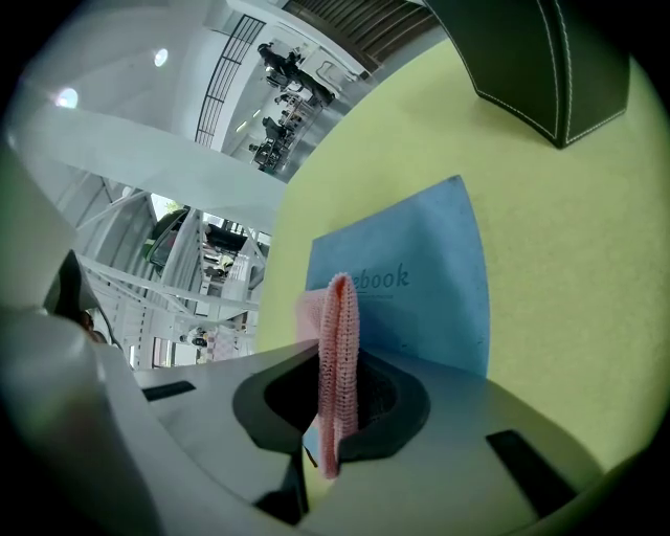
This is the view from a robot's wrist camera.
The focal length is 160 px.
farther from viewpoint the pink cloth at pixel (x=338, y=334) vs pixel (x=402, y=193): pixel (x=402, y=193)
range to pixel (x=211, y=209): 0.684 m
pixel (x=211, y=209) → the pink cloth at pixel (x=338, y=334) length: 0.943 m
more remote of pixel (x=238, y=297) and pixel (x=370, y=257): pixel (x=238, y=297)
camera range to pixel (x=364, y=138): 0.176 m
